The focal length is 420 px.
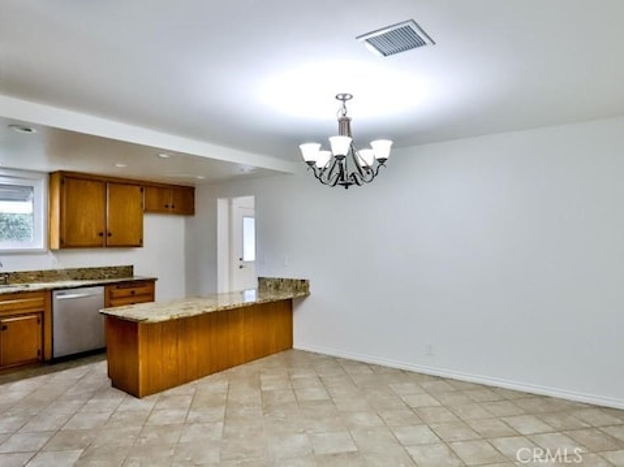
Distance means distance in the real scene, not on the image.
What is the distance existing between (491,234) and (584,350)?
3.89 ft

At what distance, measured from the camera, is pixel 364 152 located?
9.69 feet

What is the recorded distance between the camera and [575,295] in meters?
3.37

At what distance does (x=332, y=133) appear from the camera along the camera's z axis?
3.69 m

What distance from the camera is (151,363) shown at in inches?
144

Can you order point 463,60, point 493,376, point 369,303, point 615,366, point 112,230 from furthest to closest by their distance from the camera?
point 112,230 → point 369,303 → point 493,376 → point 615,366 → point 463,60

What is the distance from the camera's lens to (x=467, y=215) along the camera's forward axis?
12.8 feet

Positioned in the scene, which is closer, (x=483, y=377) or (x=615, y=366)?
(x=615, y=366)

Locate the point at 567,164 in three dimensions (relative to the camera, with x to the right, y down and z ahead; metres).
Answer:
(2.12, -0.57, 3.40)

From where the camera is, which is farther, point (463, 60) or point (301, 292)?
point (301, 292)

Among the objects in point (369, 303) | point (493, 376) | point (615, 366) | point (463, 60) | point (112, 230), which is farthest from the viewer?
point (112, 230)

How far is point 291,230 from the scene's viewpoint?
5.12m

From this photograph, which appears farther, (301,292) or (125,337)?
(301,292)

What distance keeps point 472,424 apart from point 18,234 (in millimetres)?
5166

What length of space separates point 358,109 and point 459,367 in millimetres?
2591

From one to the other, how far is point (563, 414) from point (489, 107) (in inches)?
92.9

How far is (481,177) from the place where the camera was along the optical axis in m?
3.82

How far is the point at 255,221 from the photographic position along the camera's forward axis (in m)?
5.43

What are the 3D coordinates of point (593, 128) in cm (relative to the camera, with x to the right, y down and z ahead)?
(226, -85, 329)

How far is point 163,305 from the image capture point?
156 inches

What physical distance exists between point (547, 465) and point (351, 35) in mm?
2620

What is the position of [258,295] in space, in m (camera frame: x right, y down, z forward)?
(-0.59, 0.70, 4.69)

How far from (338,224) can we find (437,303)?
140 centimetres
